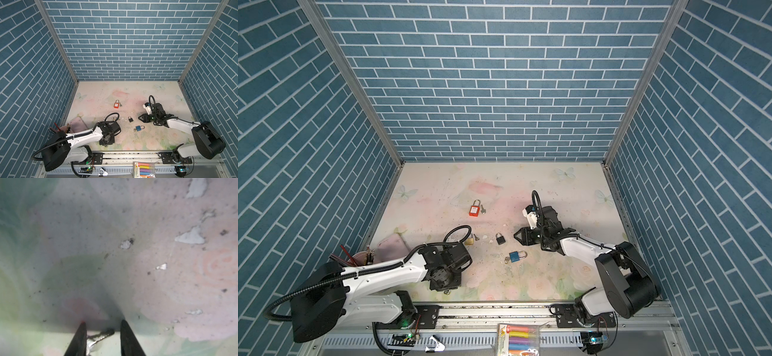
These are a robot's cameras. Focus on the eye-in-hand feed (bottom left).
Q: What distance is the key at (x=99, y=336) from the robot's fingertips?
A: 0.4 in
